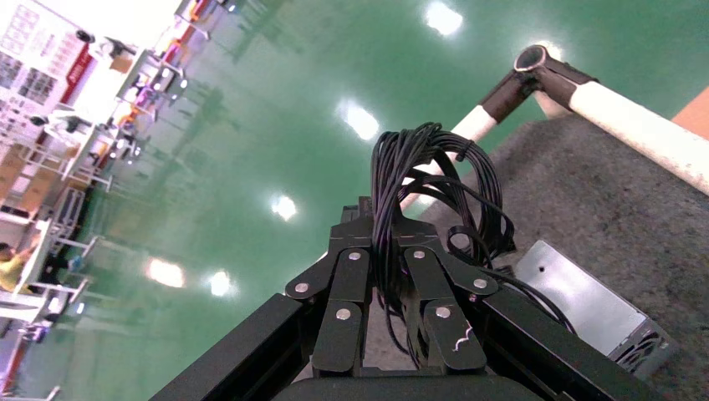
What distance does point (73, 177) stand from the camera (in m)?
5.320

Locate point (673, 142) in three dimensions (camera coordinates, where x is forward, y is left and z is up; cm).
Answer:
(24.9, -21.9, 4.3)

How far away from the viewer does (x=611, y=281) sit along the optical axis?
0.998 feet

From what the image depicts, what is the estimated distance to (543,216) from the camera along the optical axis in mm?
363

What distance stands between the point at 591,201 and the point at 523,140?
0.346ft

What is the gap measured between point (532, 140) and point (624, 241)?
144 millimetres

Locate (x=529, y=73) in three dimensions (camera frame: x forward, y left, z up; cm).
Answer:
(35.1, -16.9, 12.7)

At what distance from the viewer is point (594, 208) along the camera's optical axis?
33.5cm

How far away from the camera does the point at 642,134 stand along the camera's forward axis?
26.4 cm

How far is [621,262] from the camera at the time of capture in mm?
304

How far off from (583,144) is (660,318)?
0.563 feet

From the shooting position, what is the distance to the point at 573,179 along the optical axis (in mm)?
357

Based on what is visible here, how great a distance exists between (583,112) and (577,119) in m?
0.077

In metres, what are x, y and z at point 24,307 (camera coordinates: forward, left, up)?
(4.384, 4.023, -1.246)

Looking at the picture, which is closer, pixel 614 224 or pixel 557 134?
pixel 614 224

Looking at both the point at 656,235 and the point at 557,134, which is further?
the point at 557,134

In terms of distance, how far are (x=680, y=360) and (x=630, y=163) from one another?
6.50 inches

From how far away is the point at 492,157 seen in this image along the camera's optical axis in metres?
0.432

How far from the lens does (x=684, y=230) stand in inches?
11.18
